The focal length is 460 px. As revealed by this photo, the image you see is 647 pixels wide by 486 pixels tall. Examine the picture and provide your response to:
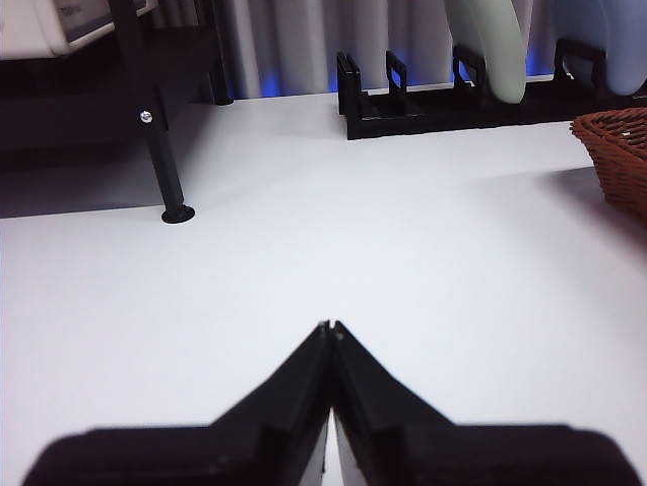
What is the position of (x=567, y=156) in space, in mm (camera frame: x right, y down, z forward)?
(257, -92, 485)

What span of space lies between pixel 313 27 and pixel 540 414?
2.127 feet

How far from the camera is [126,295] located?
1.083 feet

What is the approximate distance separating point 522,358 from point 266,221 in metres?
0.237

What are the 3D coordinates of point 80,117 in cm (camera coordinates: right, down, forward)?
(-18.3, -9.5, 35.3)

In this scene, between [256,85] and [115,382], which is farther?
[256,85]

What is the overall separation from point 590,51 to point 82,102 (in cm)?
57.3

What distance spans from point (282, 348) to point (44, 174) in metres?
0.407

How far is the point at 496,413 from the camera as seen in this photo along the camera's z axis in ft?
0.758

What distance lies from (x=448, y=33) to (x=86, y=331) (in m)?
0.670

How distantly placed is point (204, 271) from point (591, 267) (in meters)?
0.279

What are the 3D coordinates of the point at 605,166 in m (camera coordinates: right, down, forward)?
(0.226, -0.062, 0.368)

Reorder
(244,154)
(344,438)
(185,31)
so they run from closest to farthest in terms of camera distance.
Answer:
(344,438) → (244,154) → (185,31)

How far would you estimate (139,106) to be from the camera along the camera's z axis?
14.02 inches

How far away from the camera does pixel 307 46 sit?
0.727m

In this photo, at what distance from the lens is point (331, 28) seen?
0.732m

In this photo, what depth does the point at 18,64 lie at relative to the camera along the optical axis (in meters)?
0.401

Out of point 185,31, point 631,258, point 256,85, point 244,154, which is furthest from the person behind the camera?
point 256,85

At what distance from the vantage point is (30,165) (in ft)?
1.812

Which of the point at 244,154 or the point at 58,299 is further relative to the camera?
the point at 244,154

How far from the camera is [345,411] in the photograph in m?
0.096

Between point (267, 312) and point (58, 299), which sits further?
point (58, 299)

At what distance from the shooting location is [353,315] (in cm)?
29.6
